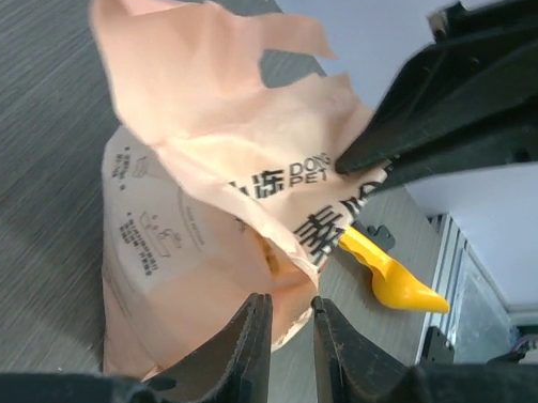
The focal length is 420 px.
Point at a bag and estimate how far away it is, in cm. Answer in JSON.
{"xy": [205, 159], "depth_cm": 17.6}
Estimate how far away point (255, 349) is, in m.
0.096
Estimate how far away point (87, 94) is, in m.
0.304
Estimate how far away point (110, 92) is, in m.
0.317
